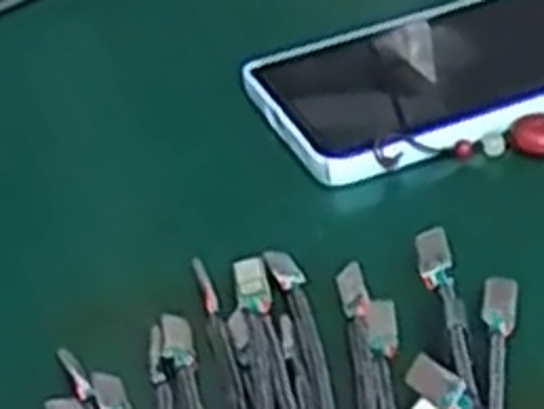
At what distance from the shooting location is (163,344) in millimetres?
341

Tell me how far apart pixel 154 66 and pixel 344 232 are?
162 millimetres

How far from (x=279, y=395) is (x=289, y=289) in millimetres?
45

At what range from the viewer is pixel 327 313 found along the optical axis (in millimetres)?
347

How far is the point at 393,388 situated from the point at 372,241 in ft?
0.321

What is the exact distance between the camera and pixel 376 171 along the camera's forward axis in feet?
1.321

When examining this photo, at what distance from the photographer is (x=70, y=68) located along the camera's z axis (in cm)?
53.3

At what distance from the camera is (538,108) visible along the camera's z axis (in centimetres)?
41.1

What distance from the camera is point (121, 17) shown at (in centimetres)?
55.6

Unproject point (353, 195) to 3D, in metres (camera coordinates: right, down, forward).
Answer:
(0.025, -0.003, 0.404)

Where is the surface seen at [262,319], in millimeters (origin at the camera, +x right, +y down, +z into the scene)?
(-2, 29, 340)

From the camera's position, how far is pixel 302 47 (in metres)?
0.466

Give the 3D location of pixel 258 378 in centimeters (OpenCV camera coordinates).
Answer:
(-0.3, 4.2, 32.3)

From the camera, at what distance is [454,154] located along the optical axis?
40.6cm

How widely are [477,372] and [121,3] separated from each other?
30.5 cm

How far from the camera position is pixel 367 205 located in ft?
1.329

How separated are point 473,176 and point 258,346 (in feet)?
0.372
